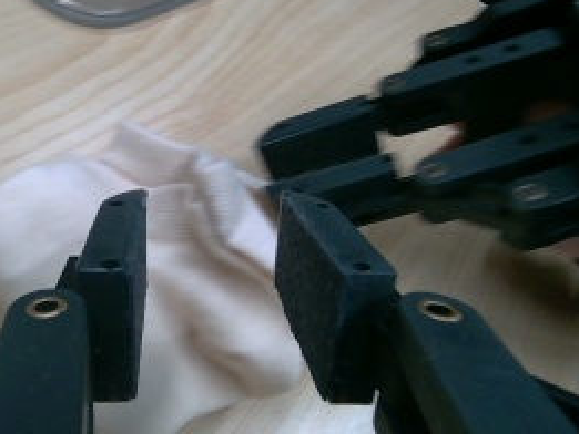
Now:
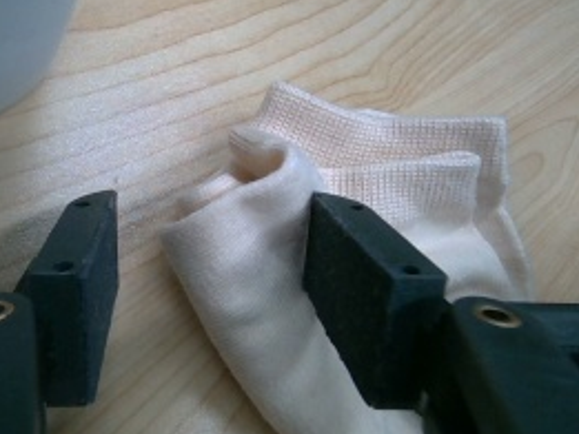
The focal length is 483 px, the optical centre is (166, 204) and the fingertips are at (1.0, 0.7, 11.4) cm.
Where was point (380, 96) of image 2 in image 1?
[199, 121]
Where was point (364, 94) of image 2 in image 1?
[185, 122]
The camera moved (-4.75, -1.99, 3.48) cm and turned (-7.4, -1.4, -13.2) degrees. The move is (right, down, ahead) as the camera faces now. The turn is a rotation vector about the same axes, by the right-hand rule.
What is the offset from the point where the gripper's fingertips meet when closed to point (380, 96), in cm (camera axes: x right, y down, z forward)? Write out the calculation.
Match in image 1: (199, 121)
Lens distortion: small
With the camera's turn undone = (199, 121) rotated by (7.4, 1.4, 13.2) degrees = (238, 67)
Shift in x = 238 − 380 = -142 px
Pixels from centre = 238 − 166 = 72 px
Depth = (focal length × move right − pixels from centre × move ahead) ÷ shift = (483 × (-4.75) − 72 × 3.48) ÷ (-142) = (-2294.25 − 250.56) ÷ (-142) = -2544.81 ÷ (-142) = 17.9 cm
Right of the camera = (x − centre x) × depth ÷ focal length = (380 − 166) × 17.9 ÷ 483 = 7.9 cm
Down from the camera = (y − centre y) × depth ÷ focal length = (96 − 204) × 17.9 ÷ 483 = -4.0 cm
Offset = (right, down, depth) − fingertips = (7.9, -4.0, 17.9) − (1.0, 0.7, 11.4) = (6.9, -4.7, 6.5) cm
Between the fingers? no
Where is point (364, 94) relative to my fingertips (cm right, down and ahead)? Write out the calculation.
Match in image 1: (185, 122)
Lens distortion: small
With the camera's turn undone = (185, 122) rotated by (7.4, 1.4, 13.2) degrees = (224, 65)
Shift in x = 224 − 364 = -140 px
Pixels from centre = 224 − 166 = 58 px
Depth = (focal length × move right − pixels from centre × move ahead) ÷ shift = (483 × (-4.75) − 58 × 3.48) ÷ (-140) = (-2294.25 − 201.84) ÷ (-140) = -2496.09 ÷ (-140) = 17.8 cm
Right of the camera = (x − centre x) × depth ÷ focal length = (364 − 166) × 17.8 ÷ 483 = 7.3 cm
Down from the camera = (y − centre y) × depth ÷ focal length = (94 − 204) × 17.8 ÷ 483 = -4.1 cm
Offset = (right, down, depth) − fingertips = (7.3, -4.1, 17.8) − (1.0, 0.7, 11.4) = (6.3, -4.8, 6.4) cm
Between the fingers? no
